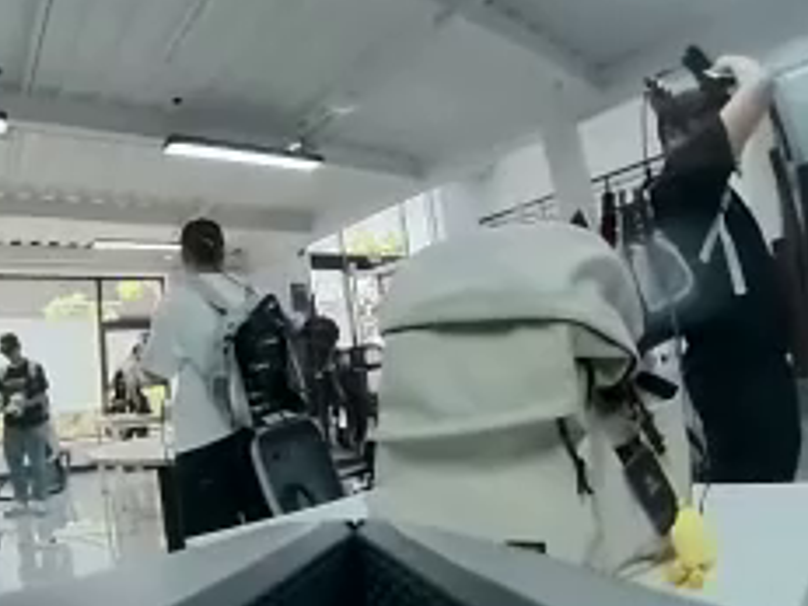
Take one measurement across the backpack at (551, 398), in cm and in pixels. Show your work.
Real size ≈ 30.6 cm
Edges: (382, 389), (644, 403)
Size in the image = √((644 − 382)² + (403 − 389)²) = 262 px
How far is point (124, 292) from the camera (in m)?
4.49
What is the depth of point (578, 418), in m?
0.49
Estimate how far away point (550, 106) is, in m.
3.87
